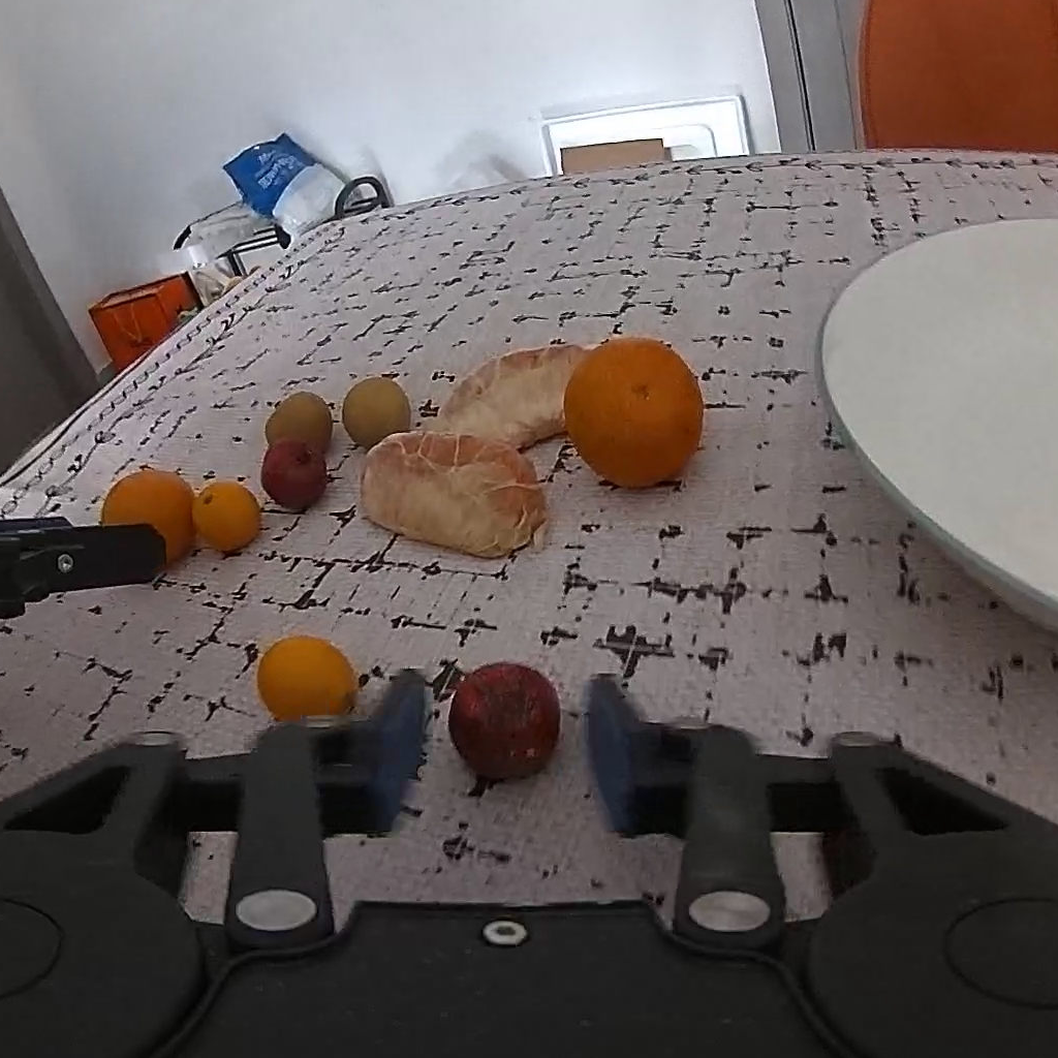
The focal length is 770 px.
Suppose a detector swapped the horizontal pixel positions of the dark red fruit at (506, 719) and the small orange at (305, 676), with x growing rightward. Would the x-value it gives the dark red fruit at (506, 719) be too small or too large?
(A) too large (B) too small
B
If the small orange at (305, 676) and the dark red fruit at (506, 719) swapped places, on which side of the dark red fruit at (506, 719) would the small orange at (305, 676) then be in the image, right or left?
(A) left (B) right
B
Splitting the image down the middle and listing items per half, on which half's list, left or right, does the white plate at (948, 318) appear?
(A) right (B) left
A
